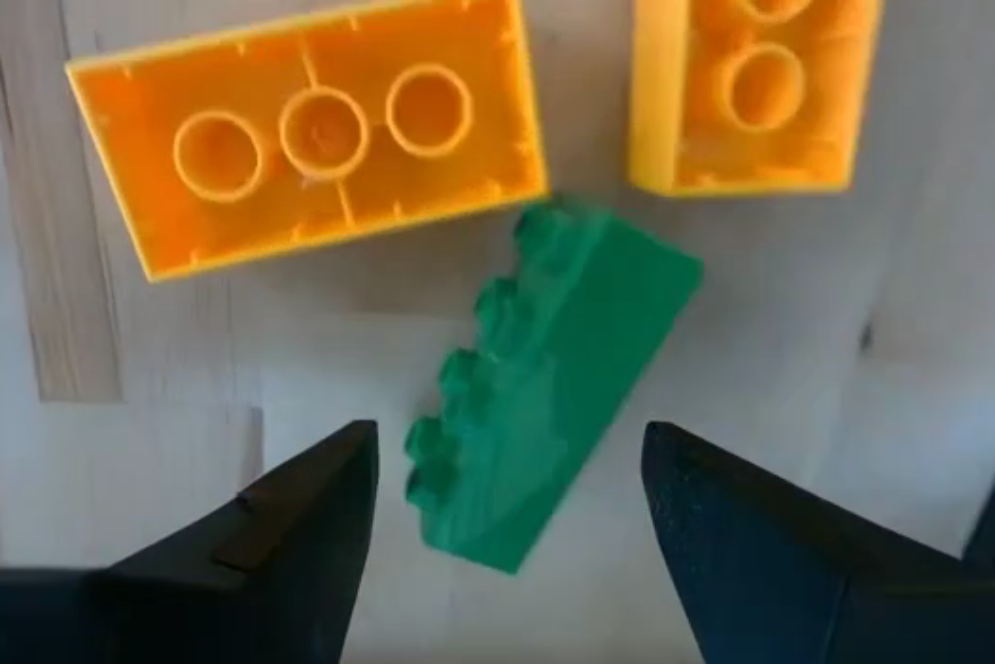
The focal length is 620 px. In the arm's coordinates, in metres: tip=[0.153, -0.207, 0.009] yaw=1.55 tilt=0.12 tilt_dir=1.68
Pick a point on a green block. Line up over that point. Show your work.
Green block: at (547, 386)
Going straight down, the gripper lands at: (522, 453)
Error right in the picture ≈ 0.003 m
Error up in the picture ≈ 0.014 m
Picture right, in the arm's axes = (cos(yaw), sin(yaw)) = (cos(1.55), sin(1.55)) = (0.021, 1.000)
Picture up, in the arm's axes = (-sin(yaw), cos(yaw)) = (-1.000, 0.021)
Move = error right × picture right + error up × picture up = 0.003 × (0.021, 1.000) + 0.014 × (-1.000, 0.021) = (-0.014, 0.003) m
Goal = tip + move = (0.153, -0.207) + (-0.014, 0.003) = (0.139, -0.204) m
Length of the move = √((-0.014)² + 0.003²) = 0.014 m
Lined up already (within 0.02 m)? 0.014 < 0.02, so yes
